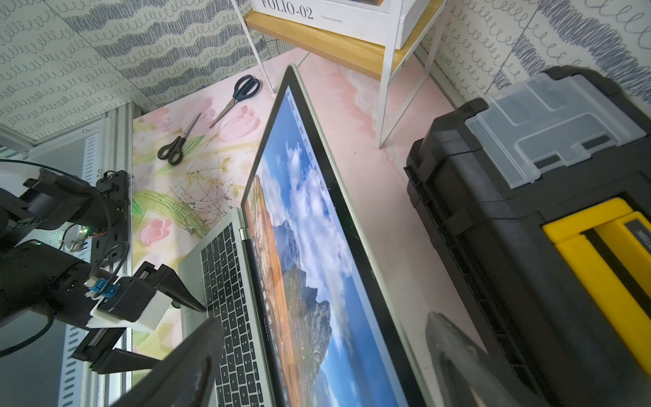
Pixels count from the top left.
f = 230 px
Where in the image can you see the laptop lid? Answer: (302, 217)
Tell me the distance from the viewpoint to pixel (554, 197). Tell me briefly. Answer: 19.9 cm from the camera.
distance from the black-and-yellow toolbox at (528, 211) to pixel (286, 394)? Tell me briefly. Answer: Best guess: 26.4 cm.
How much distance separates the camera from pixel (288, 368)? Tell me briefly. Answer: 20.2 cm or so.
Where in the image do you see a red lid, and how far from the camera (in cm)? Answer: I can't spot any red lid.
